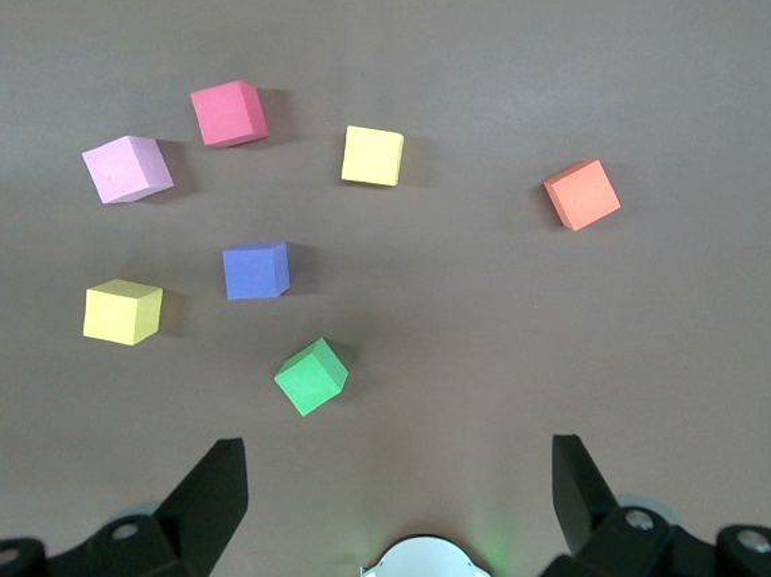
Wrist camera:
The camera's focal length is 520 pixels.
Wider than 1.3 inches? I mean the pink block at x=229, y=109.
yes
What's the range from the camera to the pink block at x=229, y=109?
about 23.0 inches
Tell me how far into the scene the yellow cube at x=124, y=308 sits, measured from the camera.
about 24.4 inches
